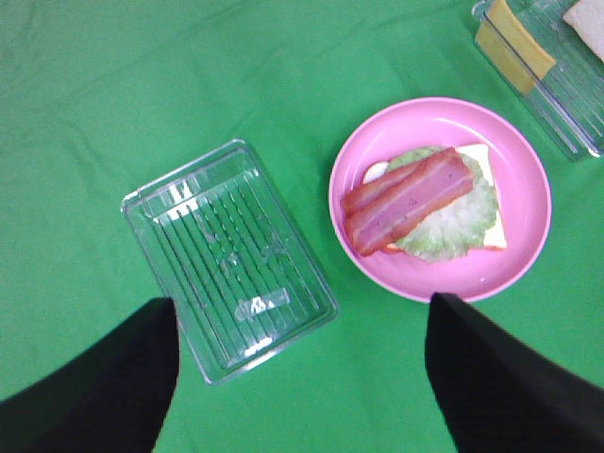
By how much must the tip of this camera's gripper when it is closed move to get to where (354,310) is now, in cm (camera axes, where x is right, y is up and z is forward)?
(5.3, -7.0, 33.6)

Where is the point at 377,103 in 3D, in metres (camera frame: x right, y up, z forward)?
(0.084, 0.112, 0.507)

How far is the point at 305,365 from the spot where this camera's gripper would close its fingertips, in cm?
34.7

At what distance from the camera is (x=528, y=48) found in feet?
1.447

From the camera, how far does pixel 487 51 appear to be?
508 millimetres

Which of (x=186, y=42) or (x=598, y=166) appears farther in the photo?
(x=186, y=42)

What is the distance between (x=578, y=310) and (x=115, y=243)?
46.1 centimetres

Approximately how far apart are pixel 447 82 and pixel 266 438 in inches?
15.95

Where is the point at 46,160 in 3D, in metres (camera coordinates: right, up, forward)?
(-0.272, 0.048, 0.505)

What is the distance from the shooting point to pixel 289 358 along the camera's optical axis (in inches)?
17.64

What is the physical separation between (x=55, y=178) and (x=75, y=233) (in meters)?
0.066

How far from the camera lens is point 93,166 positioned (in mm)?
502

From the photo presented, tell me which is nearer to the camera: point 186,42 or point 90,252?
point 90,252

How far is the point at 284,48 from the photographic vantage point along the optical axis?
52.8 centimetres

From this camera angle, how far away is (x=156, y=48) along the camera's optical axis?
534 millimetres

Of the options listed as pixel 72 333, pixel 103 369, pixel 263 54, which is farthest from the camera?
pixel 263 54

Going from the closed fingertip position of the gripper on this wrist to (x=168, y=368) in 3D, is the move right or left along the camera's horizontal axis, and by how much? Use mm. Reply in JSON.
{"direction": "left", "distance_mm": 31}

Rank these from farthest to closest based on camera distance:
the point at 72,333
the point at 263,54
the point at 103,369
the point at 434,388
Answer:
the point at 263,54 → the point at 72,333 → the point at 434,388 → the point at 103,369

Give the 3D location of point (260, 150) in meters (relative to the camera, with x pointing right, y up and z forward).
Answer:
(-0.043, 0.059, 0.499)

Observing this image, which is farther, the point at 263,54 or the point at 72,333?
the point at 263,54

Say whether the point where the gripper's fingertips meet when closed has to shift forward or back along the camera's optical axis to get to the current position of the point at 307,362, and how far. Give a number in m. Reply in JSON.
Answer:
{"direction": "forward", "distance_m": 0.326}

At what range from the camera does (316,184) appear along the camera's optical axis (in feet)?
1.601

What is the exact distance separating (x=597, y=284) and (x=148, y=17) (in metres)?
0.557

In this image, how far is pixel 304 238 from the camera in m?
0.474

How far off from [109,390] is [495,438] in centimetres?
6.9

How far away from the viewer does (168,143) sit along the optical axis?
1.656 feet

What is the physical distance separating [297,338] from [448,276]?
6.21 inches
